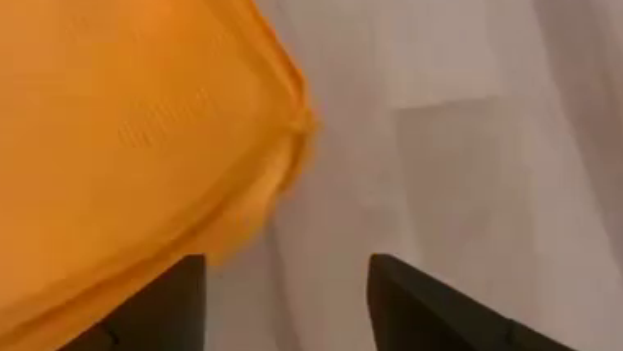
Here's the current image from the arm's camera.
Prompt: depth from camera for the spot at pixel [54, 13]
A rough figure will do.
Response: approximately 151 mm

Prompt: what depth is the spot at pixel [604, 161] at
A rough figure will do.
Response: approximately 218 mm

Prompt: What is the distance between the spot at pixel [54, 13] and the spot at pixel [604, 161], measured point to point? A rough figure will do.
Response: approximately 203 mm

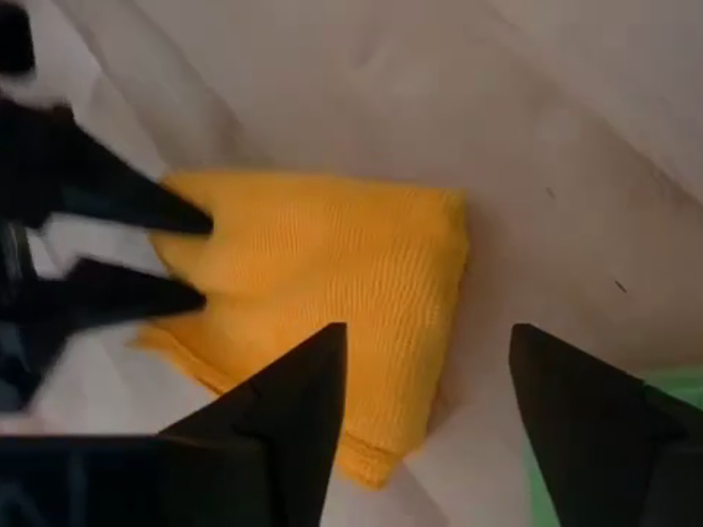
Prompt: depth from camera for the spot at pixel [448, 357]
A rough figure will do.
Response: approximately 169 mm

Prompt: what depth is the spot at pixel [527, 258] at
A rough figure will do.
Response: approximately 149 mm

Prompt: What is the distance between the spot at pixel [259, 177] and the spot at pixel [377, 394], measured point to point? A rough figure will do.
Response: approximately 100 mm

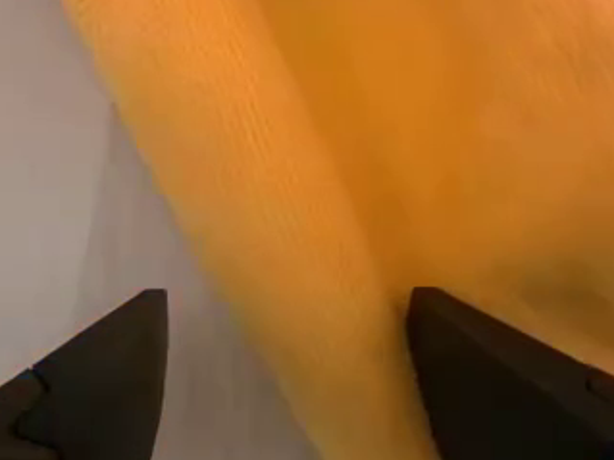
Prompt: depth from camera for the spot at pixel [486, 428]
A rough figure will do.
Response: approximately 85 mm

Prompt: what depth is the spot at pixel [256, 272] at
A rough figure will do.
Response: approximately 116 mm

Prompt: What is the distance between the spot at pixel [43, 308] and the spot at pixel [245, 295], measured point to point? A rough figure will do.
Response: approximately 41 mm

